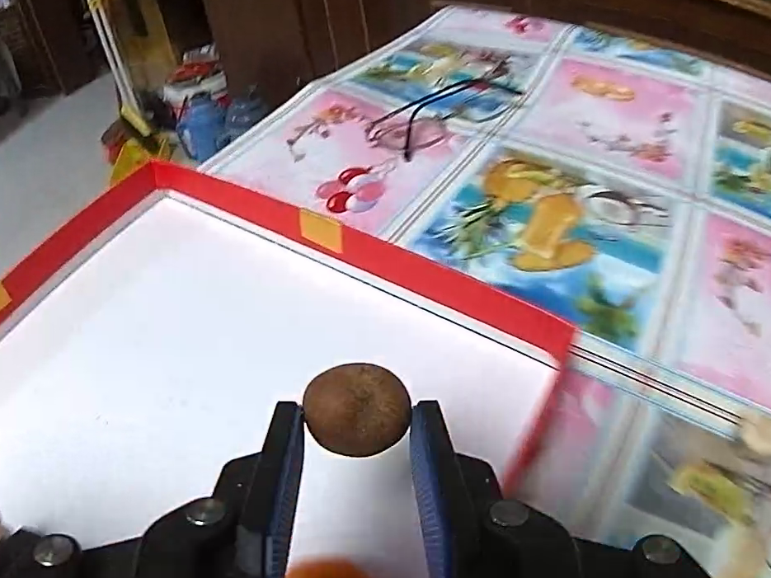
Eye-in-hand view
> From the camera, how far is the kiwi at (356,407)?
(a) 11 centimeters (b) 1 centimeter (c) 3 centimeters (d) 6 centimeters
(a) 11 centimeters
